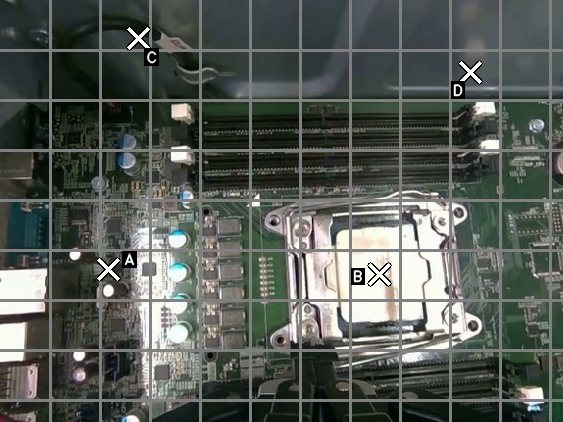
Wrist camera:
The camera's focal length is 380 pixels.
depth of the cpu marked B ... 178 mm
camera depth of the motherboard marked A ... 178 mm
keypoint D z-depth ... 184 mm
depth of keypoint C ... 148 mm
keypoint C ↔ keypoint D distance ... 153 mm
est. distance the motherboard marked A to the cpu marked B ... 127 mm
